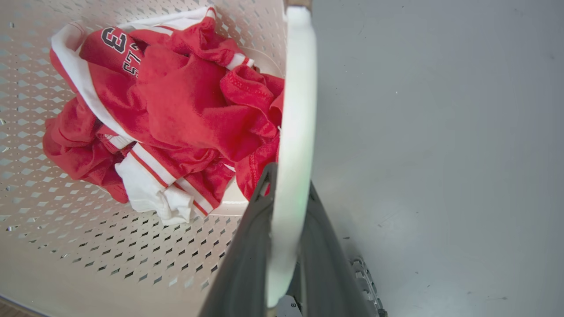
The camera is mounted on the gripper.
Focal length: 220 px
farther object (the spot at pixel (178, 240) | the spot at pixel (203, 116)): The spot at pixel (178, 240)
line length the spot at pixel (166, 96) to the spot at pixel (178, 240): 5 inches
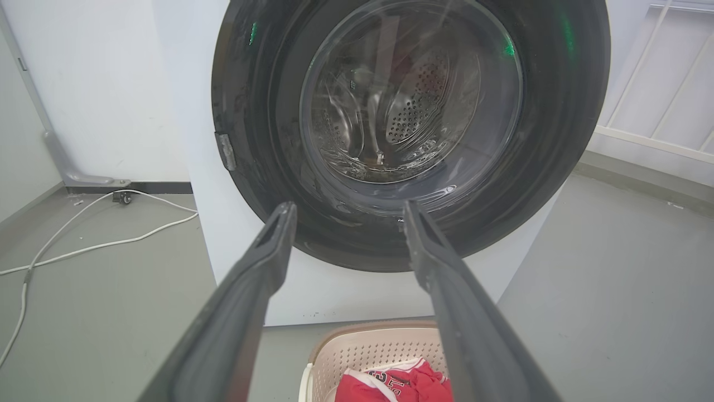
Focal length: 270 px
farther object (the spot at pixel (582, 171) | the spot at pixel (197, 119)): The spot at pixel (582, 171)
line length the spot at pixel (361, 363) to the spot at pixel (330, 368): 3 inches
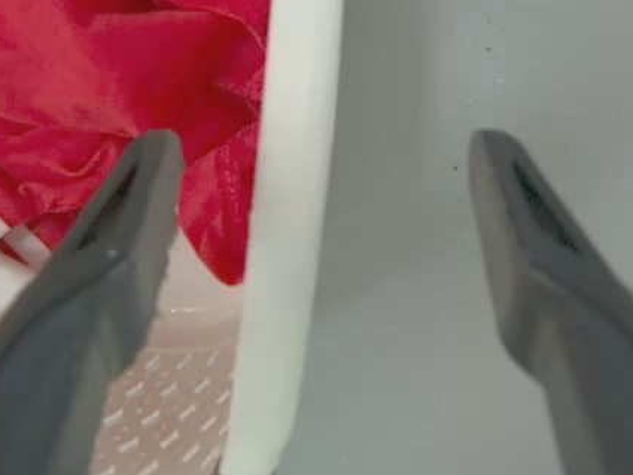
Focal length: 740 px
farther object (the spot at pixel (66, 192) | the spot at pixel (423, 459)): The spot at pixel (423, 459)
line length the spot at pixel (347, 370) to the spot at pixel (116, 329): 9 inches
